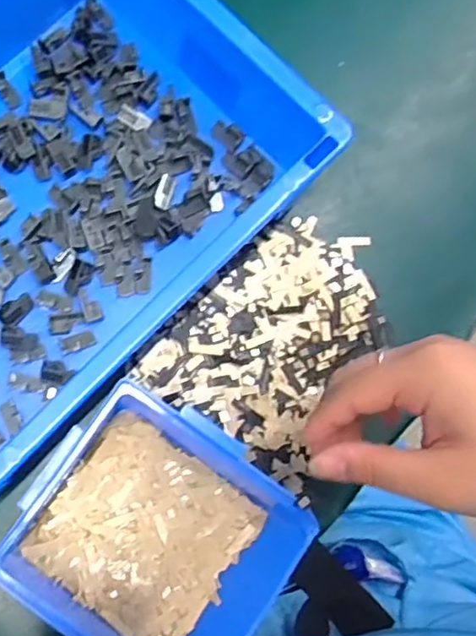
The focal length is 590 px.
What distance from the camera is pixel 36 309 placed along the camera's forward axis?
0.337 metres

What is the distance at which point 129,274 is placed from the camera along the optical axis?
35.7cm

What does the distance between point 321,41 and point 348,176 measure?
115 millimetres

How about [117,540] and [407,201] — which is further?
[407,201]

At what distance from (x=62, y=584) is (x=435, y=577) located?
287 millimetres

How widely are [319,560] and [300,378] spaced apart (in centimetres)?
13.9

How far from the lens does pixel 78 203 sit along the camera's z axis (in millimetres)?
359

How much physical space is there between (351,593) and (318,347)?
0.170 m

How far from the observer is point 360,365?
29.6cm

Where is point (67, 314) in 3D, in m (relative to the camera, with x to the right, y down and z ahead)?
(-0.102, -0.002, 0.341)

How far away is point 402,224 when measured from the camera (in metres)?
0.433

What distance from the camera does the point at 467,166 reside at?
18.08 inches

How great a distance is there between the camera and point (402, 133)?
1.476ft

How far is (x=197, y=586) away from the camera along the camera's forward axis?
0.324 m

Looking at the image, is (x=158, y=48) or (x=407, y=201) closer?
(x=158, y=48)

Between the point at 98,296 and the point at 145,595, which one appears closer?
the point at 145,595

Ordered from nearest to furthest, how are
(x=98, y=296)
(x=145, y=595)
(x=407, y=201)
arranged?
1. (x=145, y=595)
2. (x=98, y=296)
3. (x=407, y=201)

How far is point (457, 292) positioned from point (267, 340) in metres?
0.134

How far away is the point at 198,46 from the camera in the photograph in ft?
1.241

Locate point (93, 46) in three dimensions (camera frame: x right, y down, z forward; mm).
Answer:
(-95, -172, 386)

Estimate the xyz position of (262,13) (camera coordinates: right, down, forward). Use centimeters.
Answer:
(1.3, -22.1, 47.0)

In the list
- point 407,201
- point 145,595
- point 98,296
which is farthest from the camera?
point 407,201

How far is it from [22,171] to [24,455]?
183 millimetres
